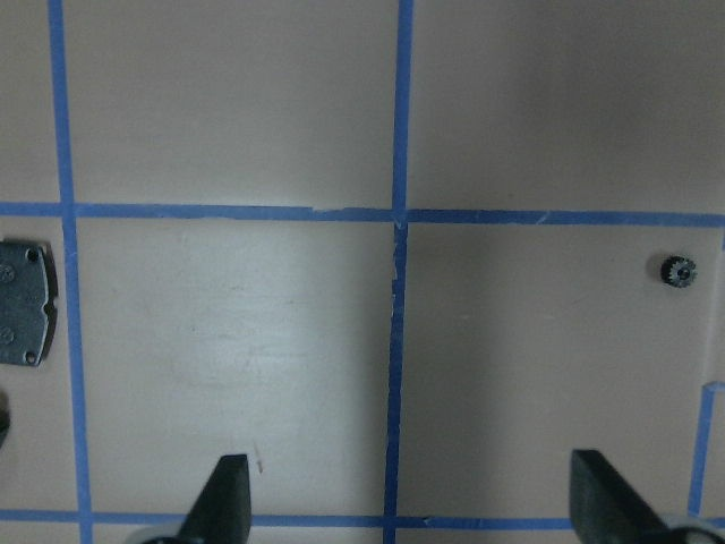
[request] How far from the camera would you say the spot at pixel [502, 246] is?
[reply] 35 centimeters
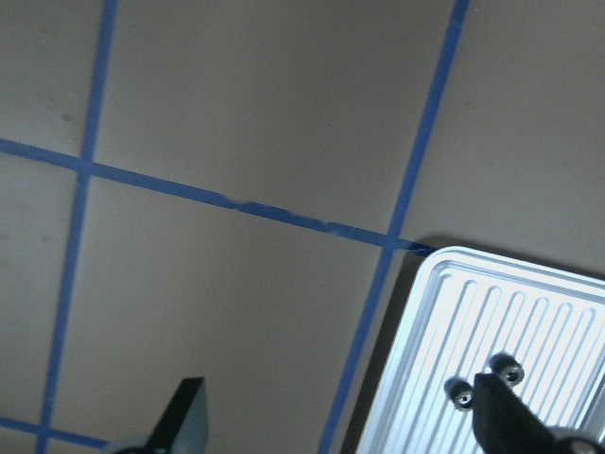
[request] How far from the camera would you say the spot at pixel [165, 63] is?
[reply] 31 centimeters
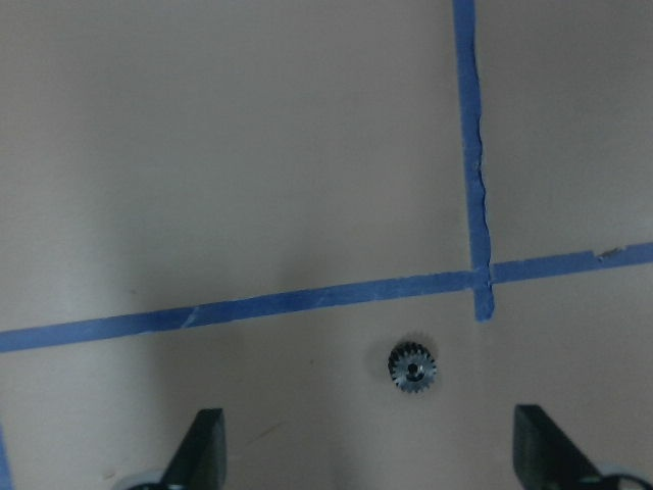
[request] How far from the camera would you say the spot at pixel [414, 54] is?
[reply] 21 centimeters
